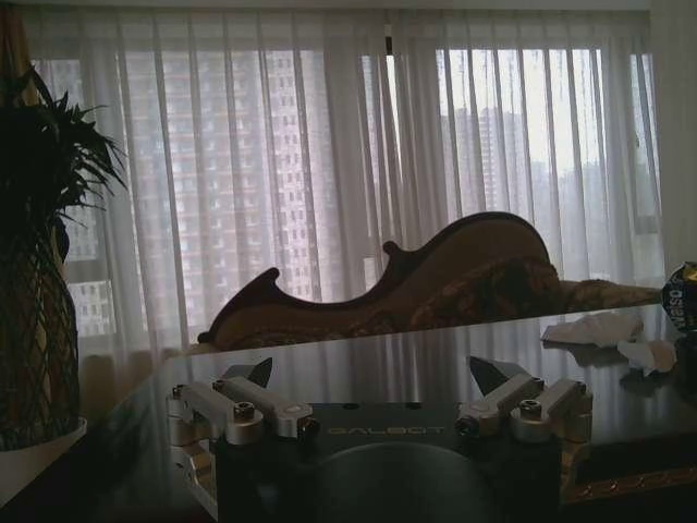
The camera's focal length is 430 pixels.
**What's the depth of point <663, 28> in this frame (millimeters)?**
Depth: 2222 mm.

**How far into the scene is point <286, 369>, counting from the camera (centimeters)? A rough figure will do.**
Around 54 cm.

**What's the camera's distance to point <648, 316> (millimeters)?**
It's roughly 697 mm from the lens.

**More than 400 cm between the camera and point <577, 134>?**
No

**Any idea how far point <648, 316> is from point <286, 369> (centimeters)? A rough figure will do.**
About 59 cm apart.

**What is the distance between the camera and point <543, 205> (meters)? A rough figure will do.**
Approximately 2.75 m.

